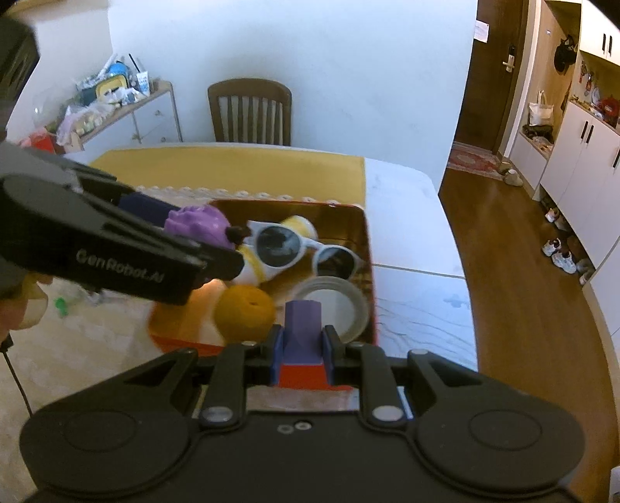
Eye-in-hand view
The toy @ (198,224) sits 16 centimetres from the camera.
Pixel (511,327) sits 107 centimetres from the camera.
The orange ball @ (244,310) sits 22 centimetres from the camera.
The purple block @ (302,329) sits 14 centimetres from the camera.
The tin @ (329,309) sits 26 centimetres from the camera.
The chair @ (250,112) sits 108 centimetres from the camera.
